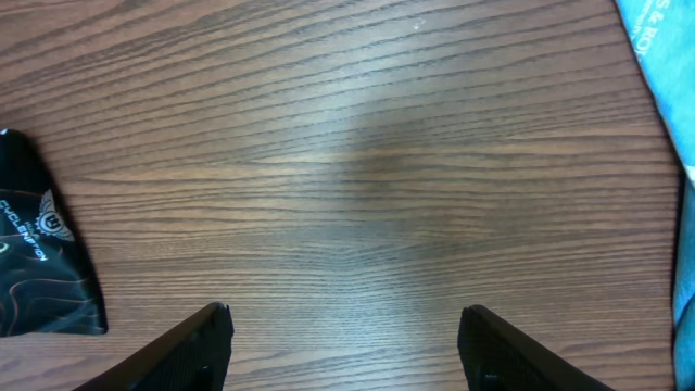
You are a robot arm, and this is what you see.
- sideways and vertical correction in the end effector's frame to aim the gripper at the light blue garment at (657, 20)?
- right: 18.6 centimeters and up: 7.9 centimeters
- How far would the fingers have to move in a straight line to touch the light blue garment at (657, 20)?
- approx 25.9 centimeters
